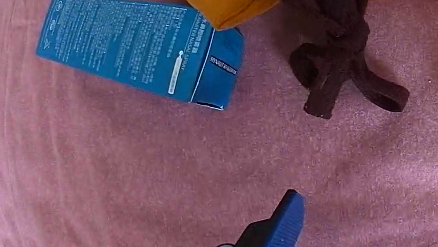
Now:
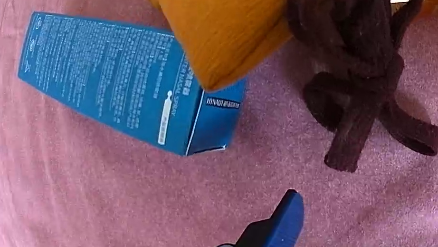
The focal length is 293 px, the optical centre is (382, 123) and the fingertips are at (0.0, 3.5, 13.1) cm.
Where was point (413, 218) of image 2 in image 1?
[385, 171]
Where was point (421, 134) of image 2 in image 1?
[388, 90]
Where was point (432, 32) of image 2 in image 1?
[400, 11]
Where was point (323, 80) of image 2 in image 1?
[305, 48]
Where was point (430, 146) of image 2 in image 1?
[396, 101]
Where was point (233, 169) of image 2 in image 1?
[229, 127]
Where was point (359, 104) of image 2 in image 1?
[331, 60]
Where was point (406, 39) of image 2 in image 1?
[378, 17]
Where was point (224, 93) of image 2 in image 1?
[225, 56]
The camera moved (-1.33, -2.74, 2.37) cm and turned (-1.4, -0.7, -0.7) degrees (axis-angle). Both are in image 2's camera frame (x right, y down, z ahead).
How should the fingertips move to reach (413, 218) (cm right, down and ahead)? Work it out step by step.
Same point in image 1: (385, 171)
Lens distortion: too large to triangulate
Depth by eye ~ 15.4 cm
Right of the camera ~ 1.7 cm
Down from the camera ~ 5.2 cm
From the fingertips = (right, down, depth) - fingertips = (1.7, 5.2, 15.4) - (0.0, 3.5, 13.1) = (1.7, 1.7, 2.3) cm
If I closed now, would that point be between the fingertips? no
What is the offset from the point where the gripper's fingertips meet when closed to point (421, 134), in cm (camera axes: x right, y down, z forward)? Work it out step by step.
Same point in image 1: (388, 90)
Lens distortion: small
Corrected for the turn = (388, 90) rotated by (1.4, 0.7, 0.7) degrees = (392, 83)
Shift in y = 83 - 134 = -51 px
Pixels from centre = 83 - 123 = -40 px
Depth = (focal length * move down - pixels from centre * move ahead) / shift = (293 * (-2.74) - (-40) * 2.37) / (-51) = (-802.82 - (-94.8)) / (-51) = -708.02 / (-51) = 13.9 cm
Right of the camera = (x - centre x) * depth / focal length = (421 - 382) * 13.9 / 293 = 1.9 cm
Down from the camera = (y - centre y) * depth / focal length = (134 - 123) * 13.9 / 293 = 0.5 cm
From the fingertips = (right, down, depth) - fingertips = (1.9, 0.5, 13.9) - (0.0, 3.5, 13.1) = (1.9, -3.0, 0.8) cm
If I closed now, would that point be between the fingertips? no
